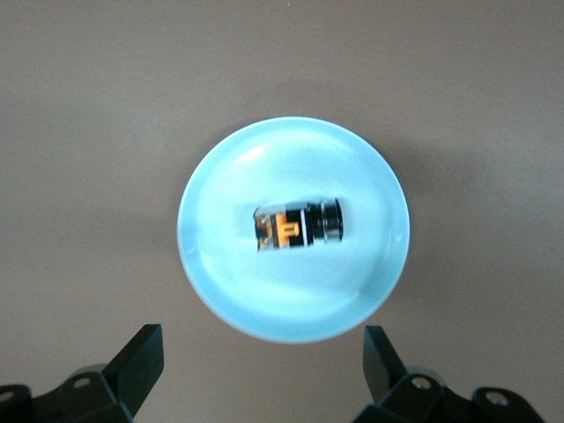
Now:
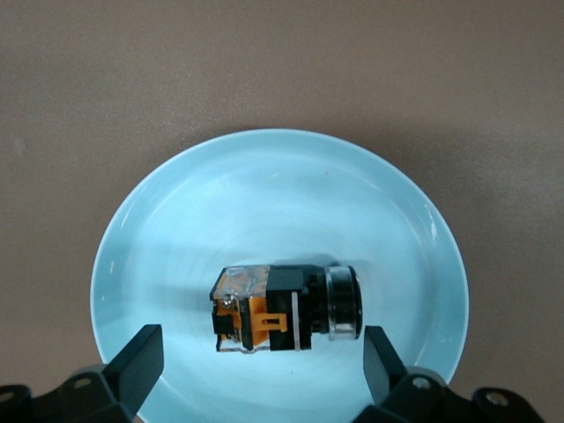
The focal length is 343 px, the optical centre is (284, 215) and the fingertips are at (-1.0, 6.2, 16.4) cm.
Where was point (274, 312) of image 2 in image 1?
[290, 222]
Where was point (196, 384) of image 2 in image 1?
[244, 273]
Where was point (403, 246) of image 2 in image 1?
[369, 188]
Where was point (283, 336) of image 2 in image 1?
[297, 238]
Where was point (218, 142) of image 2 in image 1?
[251, 128]
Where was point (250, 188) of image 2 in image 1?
[272, 155]
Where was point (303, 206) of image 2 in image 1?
[306, 165]
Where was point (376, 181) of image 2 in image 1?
[350, 148]
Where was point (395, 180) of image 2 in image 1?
[361, 146]
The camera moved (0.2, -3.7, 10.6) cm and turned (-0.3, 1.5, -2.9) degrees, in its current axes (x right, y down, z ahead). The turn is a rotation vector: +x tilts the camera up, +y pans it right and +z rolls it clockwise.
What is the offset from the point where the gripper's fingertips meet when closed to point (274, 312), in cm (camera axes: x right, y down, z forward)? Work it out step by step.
Match in image 1: (290, 222)
Lens distortion: small
Without the rotation = (290, 222) rotated by (0.3, -1.5, 2.9) degrees = (281, 220)
Disparity in y = 220 - 312 = -92 px
Pixels from centre = 220 - 215 = 5 px
Depth = (focal length * move down - pixels from centre * move ahead) / disparity = (343 * (-3.7) - 5 * 10.6) / (-92) = (-1269.1 - 53) / (-92) = -1322.1 / (-92) = 14.4 cm
Right of the camera = (x - centre x) * depth / focal length = (274 - 284) * 14.4 / 343 = -0.4 cm
Down from the camera = (y - centre y) * depth / focal length = (312 - 215) * 14.4 / 343 = 4.1 cm
From the fingertips = (right, down, depth) - fingertips = (-0.4, 4.1, 14.4) - (-1.0, 6.2, 16.4) = (0.6, -2.1, -2.0) cm
Would closing now pinch that exact spot? no
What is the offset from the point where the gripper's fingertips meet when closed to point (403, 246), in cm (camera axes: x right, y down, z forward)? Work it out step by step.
Match in image 1: (369, 188)
Lens distortion: small
Without the rotation = (369, 188) rotated by (0.3, -1.5, 2.9) degrees = (361, 190)
Disparity in y = 190 - 246 = -56 px
Pixels from centre = 190 - 215 = -25 px
Depth = (focal length * move down - pixels from centre * move ahead) / disparity = (343 * (-3.7) - (-25) * 10.6) / (-56) = (-1269.1 - (-265)) / (-56) = -1004.1 / (-56) = 17.9 cm
Right of the camera = (x - centre x) * depth / focal length = (403 - 284) * 17.9 / 343 = 6.2 cm
Down from the camera = (y - centre y) * depth / focal length = (246 - 215) * 17.9 / 343 = 1.6 cm
From the fingertips = (right, down, depth) - fingertips = (6.2, 1.6, 17.9) - (-1.0, 6.2, 16.4) = (7.2, -4.6, 1.5) cm
Would closing now pinch that exact spot? no
